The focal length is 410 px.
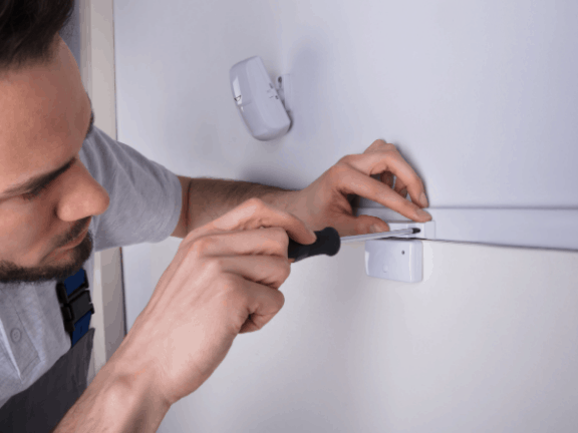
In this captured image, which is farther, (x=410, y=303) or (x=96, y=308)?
(x=96, y=308)

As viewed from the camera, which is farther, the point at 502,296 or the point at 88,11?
the point at 88,11

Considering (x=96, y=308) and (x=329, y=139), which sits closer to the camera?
(x=329, y=139)

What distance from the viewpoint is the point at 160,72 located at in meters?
0.94

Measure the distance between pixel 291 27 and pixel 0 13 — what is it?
37 cm

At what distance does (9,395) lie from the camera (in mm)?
603

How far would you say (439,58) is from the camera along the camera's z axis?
0.44 metres

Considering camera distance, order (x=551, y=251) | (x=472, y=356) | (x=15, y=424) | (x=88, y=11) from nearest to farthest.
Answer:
(x=551, y=251)
(x=472, y=356)
(x=15, y=424)
(x=88, y=11)

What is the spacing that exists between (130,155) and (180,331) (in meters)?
0.51

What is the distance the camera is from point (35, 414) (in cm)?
73

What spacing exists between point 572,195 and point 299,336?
0.42 m

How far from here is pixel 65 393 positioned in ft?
2.66

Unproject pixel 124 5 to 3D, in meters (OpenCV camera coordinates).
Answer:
(-0.42, -0.54, 1.04)

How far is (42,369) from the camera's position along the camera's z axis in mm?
658

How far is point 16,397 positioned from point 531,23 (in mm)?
861

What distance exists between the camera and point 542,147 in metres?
0.38

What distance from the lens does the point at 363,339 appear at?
543mm

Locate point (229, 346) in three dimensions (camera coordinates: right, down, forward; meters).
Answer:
(-0.06, 0.13, 0.39)

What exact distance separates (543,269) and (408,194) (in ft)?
0.55

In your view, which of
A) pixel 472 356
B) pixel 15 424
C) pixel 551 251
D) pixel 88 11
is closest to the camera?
pixel 551 251

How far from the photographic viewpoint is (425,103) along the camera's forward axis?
46 centimetres

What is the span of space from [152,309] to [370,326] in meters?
0.28

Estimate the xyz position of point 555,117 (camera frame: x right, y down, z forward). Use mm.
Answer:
(238, -88, 367)
